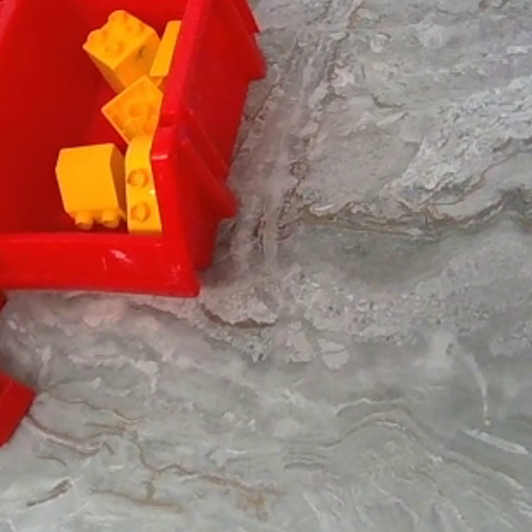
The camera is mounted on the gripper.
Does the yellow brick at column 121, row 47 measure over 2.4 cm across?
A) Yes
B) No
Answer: A
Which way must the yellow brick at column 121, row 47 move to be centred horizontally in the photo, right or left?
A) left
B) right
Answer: B
